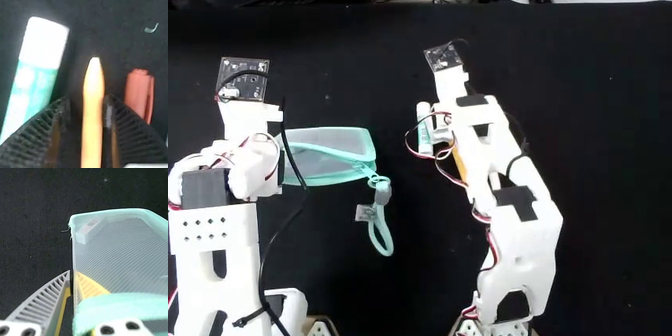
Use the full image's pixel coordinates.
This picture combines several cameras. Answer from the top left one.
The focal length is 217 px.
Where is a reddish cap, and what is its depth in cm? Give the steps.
Position in the image: (139, 90)
Endpoints: (125, 94), (153, 97)
Span in the image = sqrt((153 - 125)^2 + (97 - 94)^2) = 28 px
Real span: about 1.6 cm
Depth = focal length * real span / span in the image = 217 * 1.6 / 28 = 12.4 cm
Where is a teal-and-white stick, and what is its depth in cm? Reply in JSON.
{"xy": [36, 71], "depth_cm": 10.9}
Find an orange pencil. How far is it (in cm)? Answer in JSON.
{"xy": [93, 78], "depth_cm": 11.5}
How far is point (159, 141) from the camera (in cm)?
9.3
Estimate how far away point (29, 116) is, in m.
0.112
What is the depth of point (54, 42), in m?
0.108
